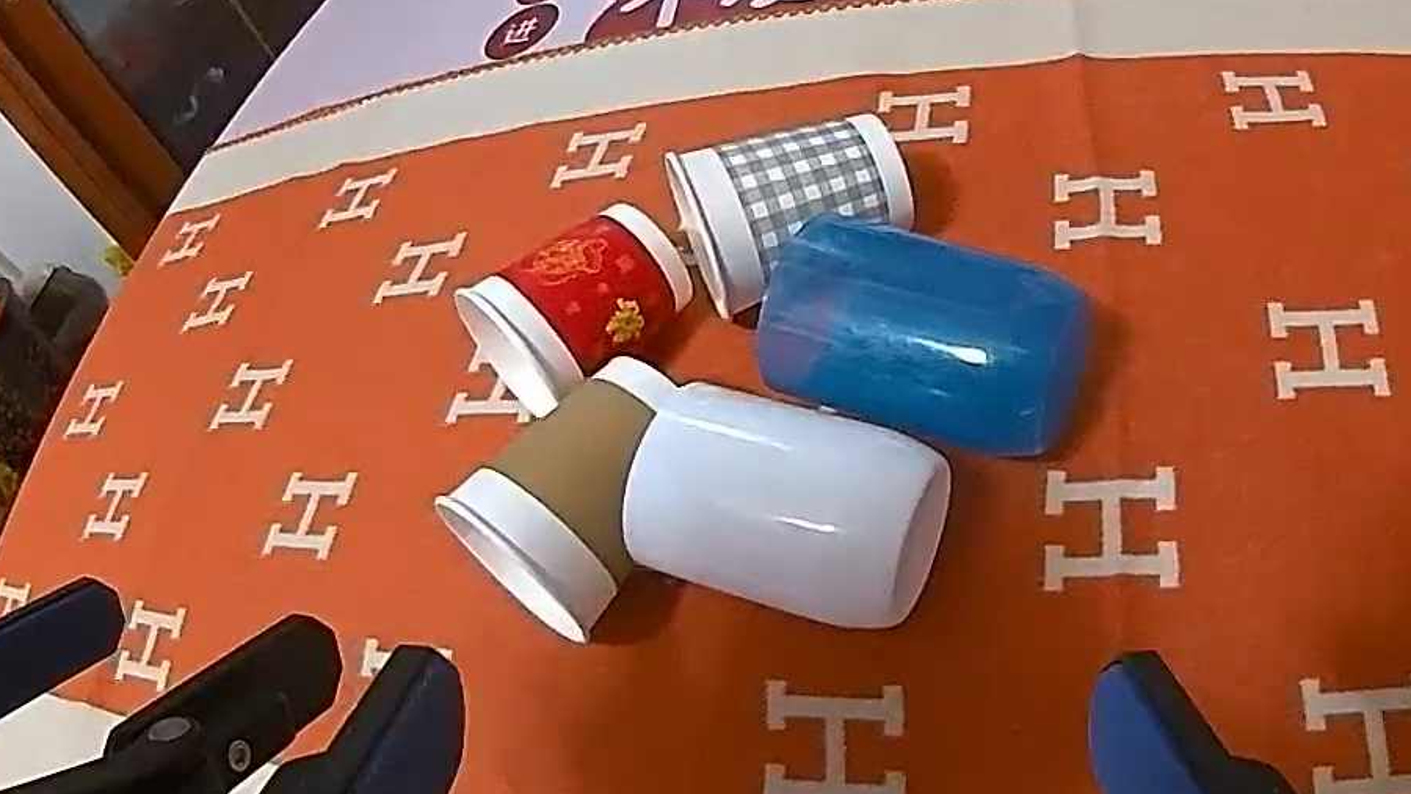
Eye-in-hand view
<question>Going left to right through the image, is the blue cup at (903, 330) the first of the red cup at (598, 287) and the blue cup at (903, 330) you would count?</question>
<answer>no</answer>
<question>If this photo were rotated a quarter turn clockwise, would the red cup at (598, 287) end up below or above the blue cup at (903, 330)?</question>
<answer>above</answer>
